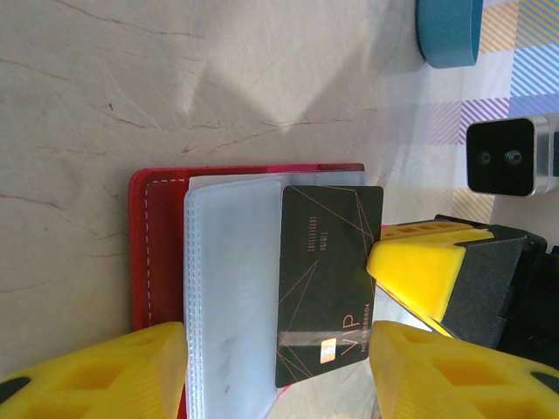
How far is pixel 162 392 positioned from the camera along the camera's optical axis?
76 mm

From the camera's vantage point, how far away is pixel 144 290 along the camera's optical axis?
0.286 ft

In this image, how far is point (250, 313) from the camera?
0.115 metres

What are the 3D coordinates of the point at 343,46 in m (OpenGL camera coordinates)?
(0.037, 0.089, -0.185)

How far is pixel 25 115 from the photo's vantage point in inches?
2.63

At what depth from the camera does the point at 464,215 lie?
27.41 inches

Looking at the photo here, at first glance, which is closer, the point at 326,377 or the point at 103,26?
the point at 103,26

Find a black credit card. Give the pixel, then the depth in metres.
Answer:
(327, 279), 0.147 metres

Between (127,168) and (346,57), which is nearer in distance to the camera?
(127,168)

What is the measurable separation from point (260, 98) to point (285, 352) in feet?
0.329

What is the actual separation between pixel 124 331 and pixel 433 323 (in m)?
0.127

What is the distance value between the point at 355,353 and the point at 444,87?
419 mm

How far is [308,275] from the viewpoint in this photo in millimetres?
140

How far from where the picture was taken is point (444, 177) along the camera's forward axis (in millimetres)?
526

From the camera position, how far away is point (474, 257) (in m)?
0.147

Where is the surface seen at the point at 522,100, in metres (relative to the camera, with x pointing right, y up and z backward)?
(0.466, 0.206, -0.637)

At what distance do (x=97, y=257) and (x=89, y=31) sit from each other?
0.051 m

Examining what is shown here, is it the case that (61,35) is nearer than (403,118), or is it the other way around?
(61,35)
